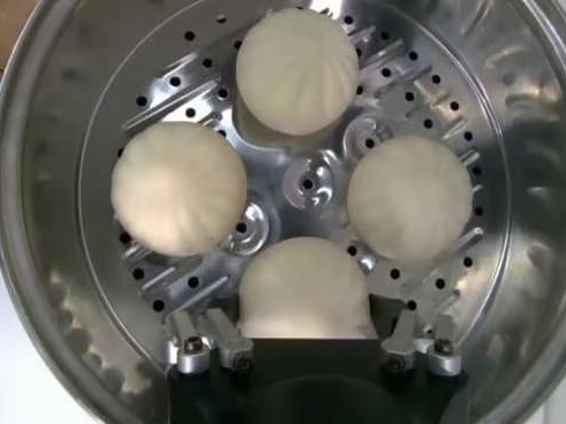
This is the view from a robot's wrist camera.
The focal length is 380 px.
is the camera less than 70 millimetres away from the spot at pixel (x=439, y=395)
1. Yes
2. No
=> 2. No
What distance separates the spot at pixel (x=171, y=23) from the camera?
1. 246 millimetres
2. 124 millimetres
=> 1. 246 millimetres
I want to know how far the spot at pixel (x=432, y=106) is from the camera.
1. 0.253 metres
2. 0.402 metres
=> 1. 0.253 metres
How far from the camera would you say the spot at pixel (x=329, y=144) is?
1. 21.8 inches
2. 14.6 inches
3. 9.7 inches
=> 3. 9.7 inches
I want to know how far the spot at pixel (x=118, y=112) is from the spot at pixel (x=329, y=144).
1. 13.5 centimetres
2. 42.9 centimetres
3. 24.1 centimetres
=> 1. 13.5 centimetres
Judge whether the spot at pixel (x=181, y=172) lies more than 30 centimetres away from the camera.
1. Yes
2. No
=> 2. No
